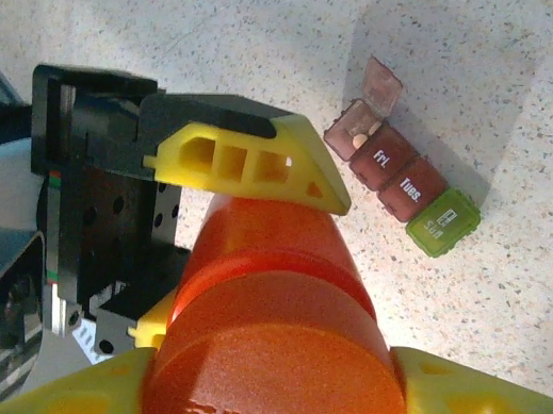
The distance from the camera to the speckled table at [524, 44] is 257mm.
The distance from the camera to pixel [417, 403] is 69mm.
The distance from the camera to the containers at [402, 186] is 274mm.
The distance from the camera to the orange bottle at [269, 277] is 85mm.
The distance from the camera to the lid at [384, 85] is 254mm.
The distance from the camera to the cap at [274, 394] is 74mm.
